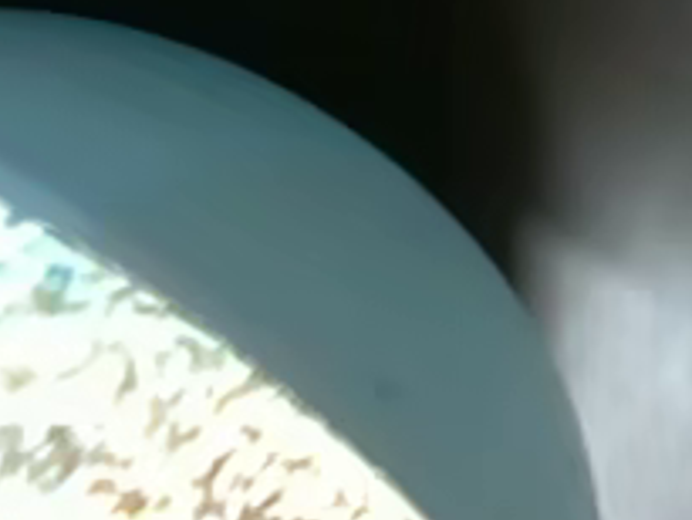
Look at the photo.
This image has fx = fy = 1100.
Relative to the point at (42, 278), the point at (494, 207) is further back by 0.9 inches.
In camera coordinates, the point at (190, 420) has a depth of 3.8 inches.
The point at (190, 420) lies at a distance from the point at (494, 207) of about 1.6 inches.
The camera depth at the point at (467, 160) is 4.6 inches.
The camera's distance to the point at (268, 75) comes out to 4.5 inches.
